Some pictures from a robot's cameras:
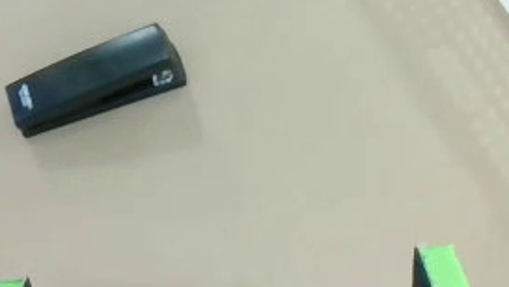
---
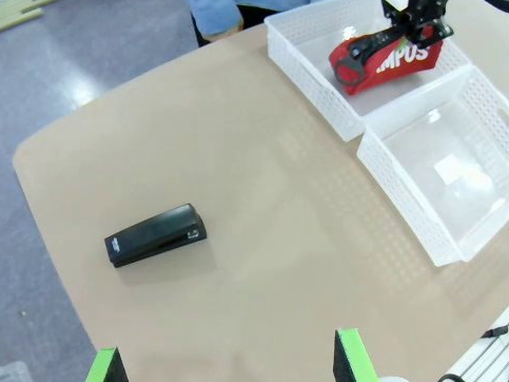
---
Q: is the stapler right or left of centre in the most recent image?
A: left
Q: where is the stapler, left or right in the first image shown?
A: left
